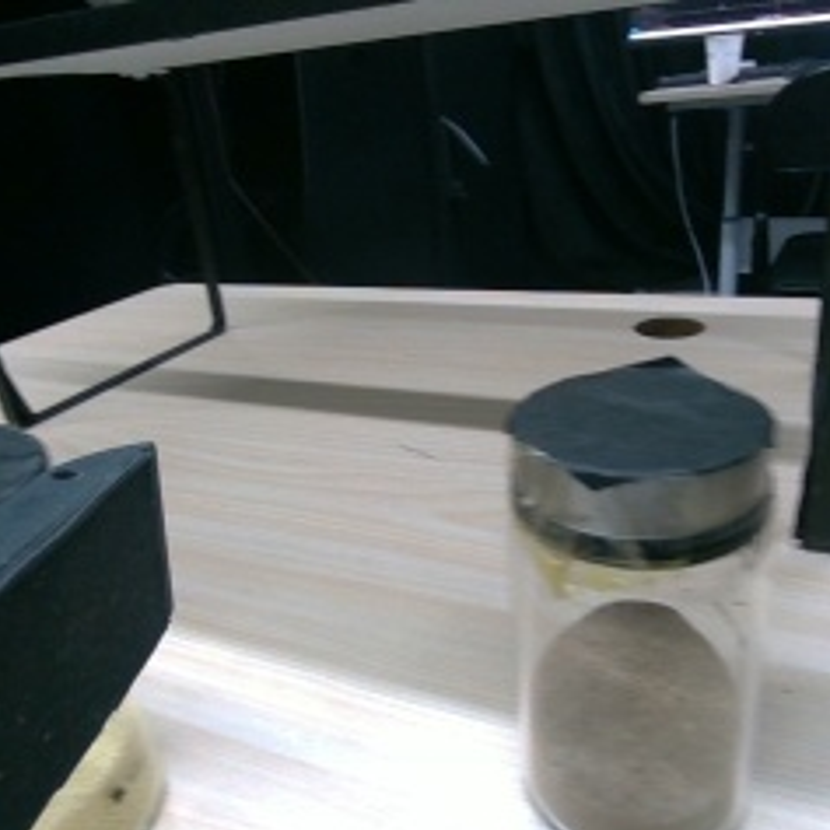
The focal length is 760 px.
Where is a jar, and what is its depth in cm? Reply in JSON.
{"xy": [642, 481], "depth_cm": 13.8}
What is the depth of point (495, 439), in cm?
40.1
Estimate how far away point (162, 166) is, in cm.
171.0
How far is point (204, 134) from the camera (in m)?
1.65
